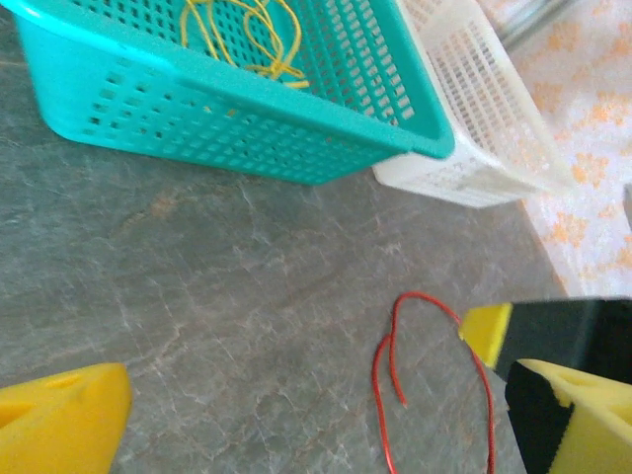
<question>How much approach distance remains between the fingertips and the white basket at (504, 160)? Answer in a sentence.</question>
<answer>Ignoring sideways offset, the white basket at (504, 160) is ahead of the fingertips along the tool axis by 24.1 centimeters.</answer>
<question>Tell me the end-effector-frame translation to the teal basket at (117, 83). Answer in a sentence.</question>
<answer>I can touch the teal basket at (117, 83) with my fingertips by moving 8.2 centimeters to the left, 6.0 centimeters up and 9.9 centimeters forward.</answer>
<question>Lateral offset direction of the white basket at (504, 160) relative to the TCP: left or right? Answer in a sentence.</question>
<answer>Relative to the end effector, the white basket at (504, 160) falls on the right.</answer>
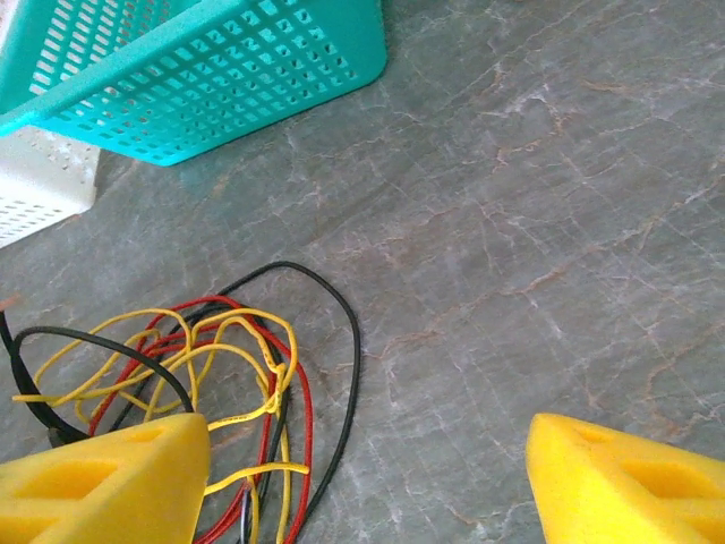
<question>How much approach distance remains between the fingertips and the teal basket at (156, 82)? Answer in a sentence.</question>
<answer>Ignoring sideways offset, the teal basket at (156, 82) is ahead of the fingertips along the tool axis by 19.1 centimeters.</answer>
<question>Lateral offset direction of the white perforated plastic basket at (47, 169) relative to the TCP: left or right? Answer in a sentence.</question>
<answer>Relative to the end effector, the white perforated plastic basket at (47, 169) falls on the left.</answer>
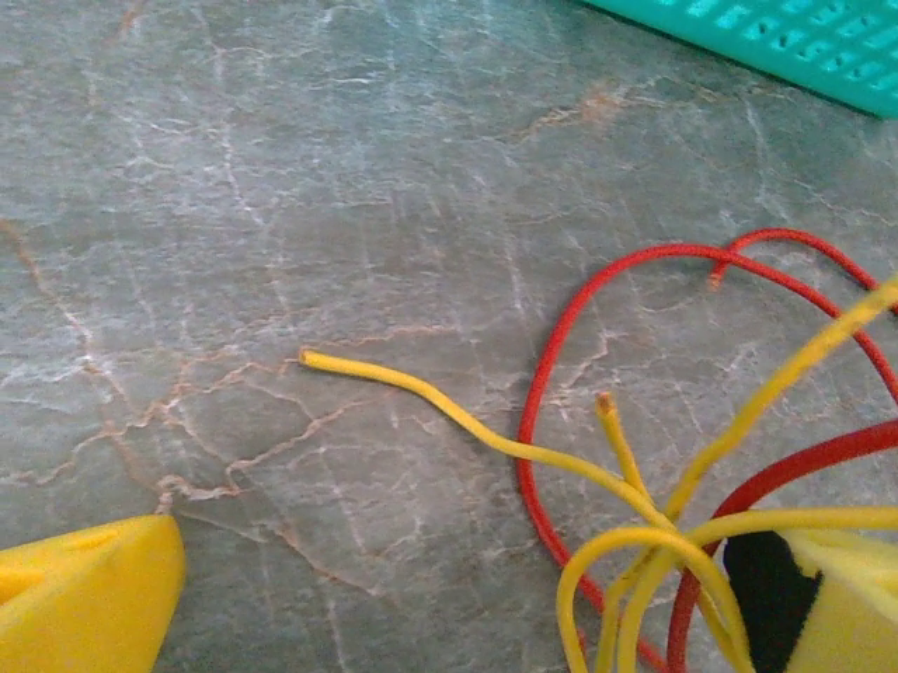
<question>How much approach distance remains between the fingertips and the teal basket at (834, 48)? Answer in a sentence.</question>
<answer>Ignoring sideways offset, the teal basket at (834, 48) is ahead of the fingertips along the tool axis by 12.3 centimeters.</answer>
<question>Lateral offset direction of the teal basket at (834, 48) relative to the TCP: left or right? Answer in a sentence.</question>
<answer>Relative to the end effector, the teal basket at (834, 48) falls on the right.</answer>
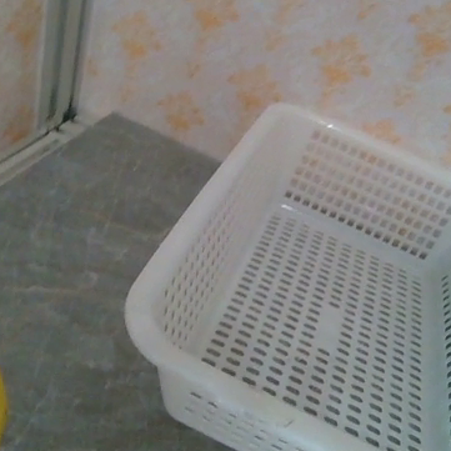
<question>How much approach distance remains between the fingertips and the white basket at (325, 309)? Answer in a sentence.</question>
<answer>Ignoring sideways offset, the white basket at (325, 309) is ahead of the fingertips along the tool axis by 27.8 centimeters.</answer>
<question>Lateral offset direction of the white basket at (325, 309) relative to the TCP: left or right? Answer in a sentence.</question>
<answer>Relative to the end effector, the white basket at (325, 309) falls on the right.</answer>
